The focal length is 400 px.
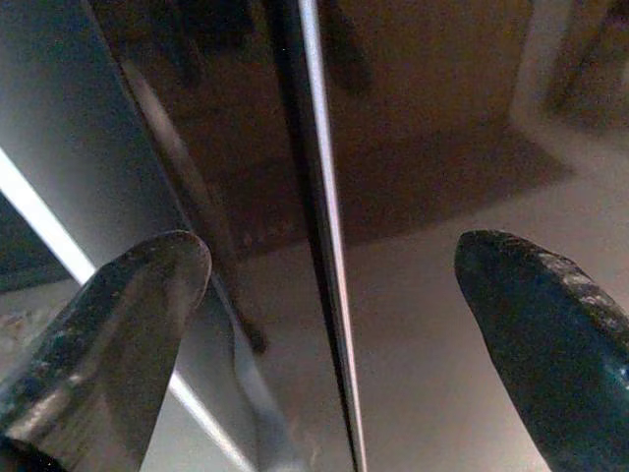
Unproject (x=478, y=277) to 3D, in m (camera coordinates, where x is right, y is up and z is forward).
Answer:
(0.037, -0.011, 0.092)

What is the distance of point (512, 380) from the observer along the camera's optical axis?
0.264ft

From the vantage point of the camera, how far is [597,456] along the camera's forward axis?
6.3cm

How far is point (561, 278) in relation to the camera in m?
0.067

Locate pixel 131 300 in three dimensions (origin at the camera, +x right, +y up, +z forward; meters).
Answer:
(-0.031, -0.011, 0.066)

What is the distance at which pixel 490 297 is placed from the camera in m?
0.085

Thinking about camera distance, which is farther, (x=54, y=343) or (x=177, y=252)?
(x=177, y=252)

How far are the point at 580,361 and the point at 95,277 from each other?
0.085 metres

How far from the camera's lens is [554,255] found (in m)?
0.080

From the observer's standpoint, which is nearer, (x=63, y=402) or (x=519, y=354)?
(x=63, y=402)

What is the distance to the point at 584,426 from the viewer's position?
0.065m

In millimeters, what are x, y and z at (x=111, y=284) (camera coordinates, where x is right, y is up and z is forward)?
(-36, -9, 70)

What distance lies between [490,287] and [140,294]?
0.069 m

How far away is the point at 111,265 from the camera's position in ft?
0.253

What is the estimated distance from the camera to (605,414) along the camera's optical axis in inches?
2.53

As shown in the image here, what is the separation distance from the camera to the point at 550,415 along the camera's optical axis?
0.070 m

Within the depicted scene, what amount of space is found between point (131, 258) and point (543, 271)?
0.077 m

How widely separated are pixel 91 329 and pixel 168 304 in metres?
0.020

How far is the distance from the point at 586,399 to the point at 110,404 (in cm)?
7.5

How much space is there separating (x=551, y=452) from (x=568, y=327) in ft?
0.083

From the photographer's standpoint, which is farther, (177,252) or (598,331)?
(177,252)
